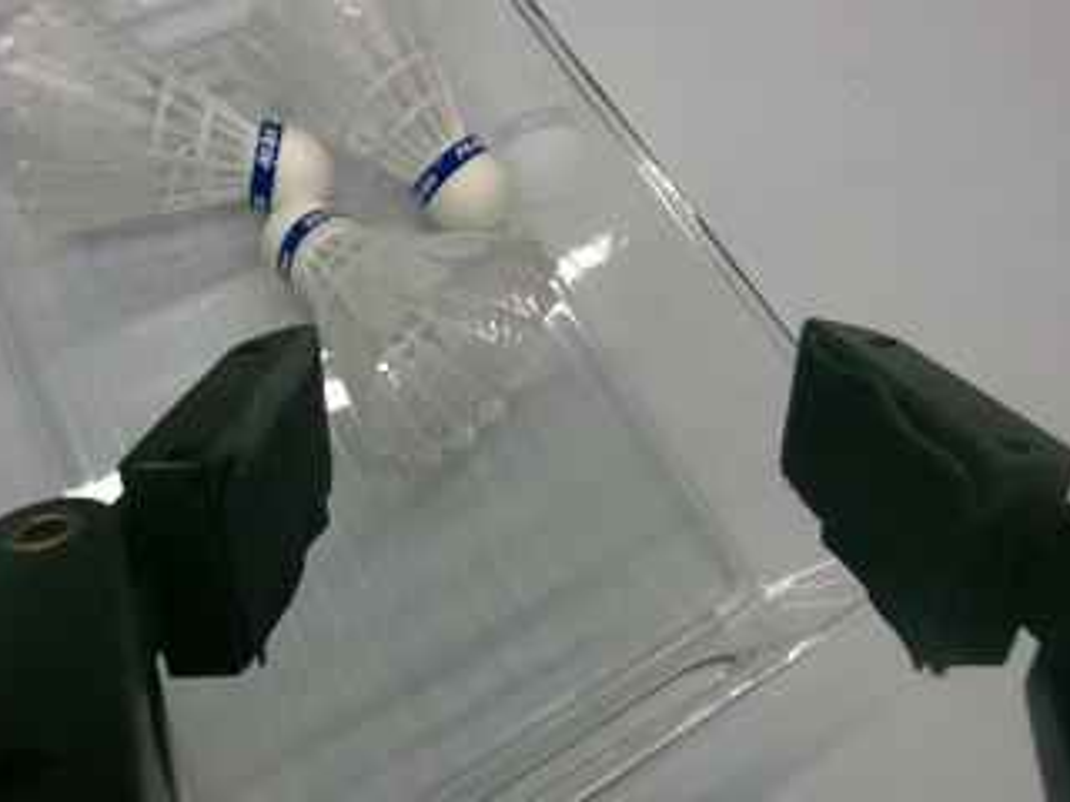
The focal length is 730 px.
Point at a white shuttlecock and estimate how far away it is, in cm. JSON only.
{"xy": [339, 58], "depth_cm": 19.0}
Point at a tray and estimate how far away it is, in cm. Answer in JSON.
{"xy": [570, 586], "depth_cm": 19.5}
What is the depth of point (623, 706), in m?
0.186
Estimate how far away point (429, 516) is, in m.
0.198
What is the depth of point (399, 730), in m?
0.180
